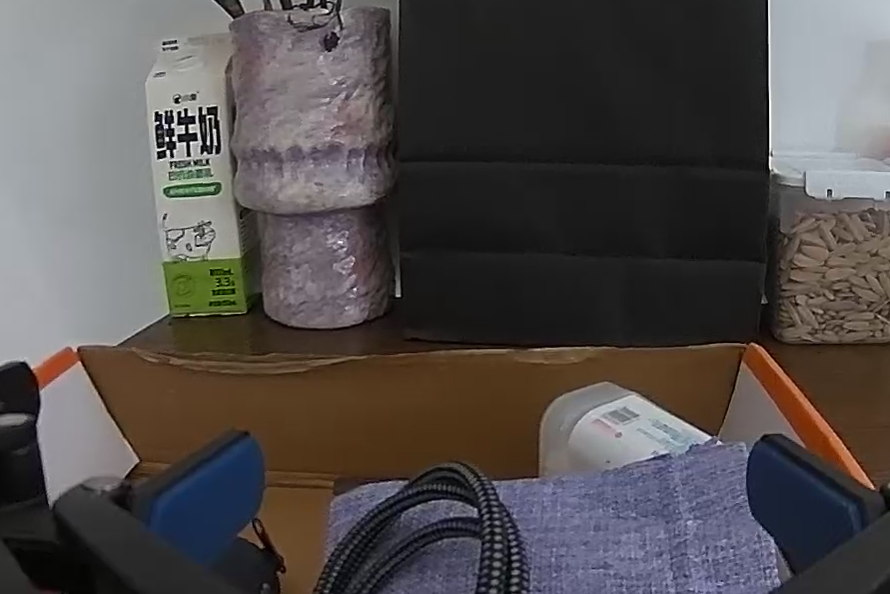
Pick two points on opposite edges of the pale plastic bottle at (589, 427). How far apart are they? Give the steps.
Physical size: about 5.3 cm
Edges: (539, 433), (677, 417)
Size in pixels = sqrt((677 - 539)^2 + (433 - 417)^2) = 139 px
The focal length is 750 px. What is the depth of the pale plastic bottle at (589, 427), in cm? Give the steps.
Distance from the camera = focal length * physical size / size in pixels = 750 * 5.3 / 139 = 28.6 cm
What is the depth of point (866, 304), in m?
0.484
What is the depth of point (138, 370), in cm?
32.8
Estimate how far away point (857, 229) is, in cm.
46.9
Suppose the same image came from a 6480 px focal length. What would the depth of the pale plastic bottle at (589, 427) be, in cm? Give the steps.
Distance from the camera = focal length * physical size / size in pixels = 6480 * 5.3 / 139 = 247.1 cm
